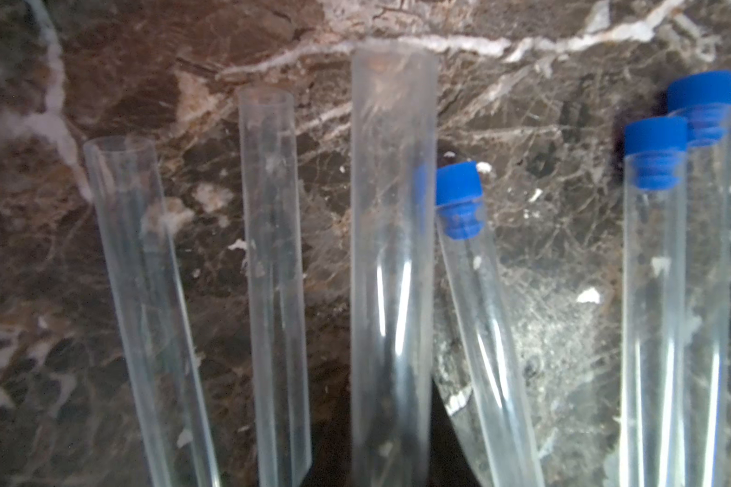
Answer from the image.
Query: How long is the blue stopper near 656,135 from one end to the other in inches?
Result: 0.9
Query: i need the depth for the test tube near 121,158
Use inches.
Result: 3.5
